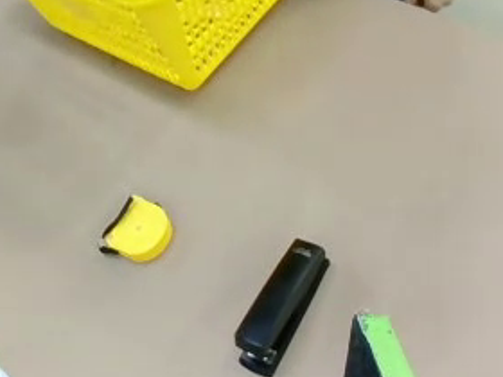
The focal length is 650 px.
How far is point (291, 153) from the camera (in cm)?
64.9
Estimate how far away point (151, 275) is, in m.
0.62
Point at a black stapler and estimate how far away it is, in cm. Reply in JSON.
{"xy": [263, 336], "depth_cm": 50.0}
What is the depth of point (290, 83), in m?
0.70
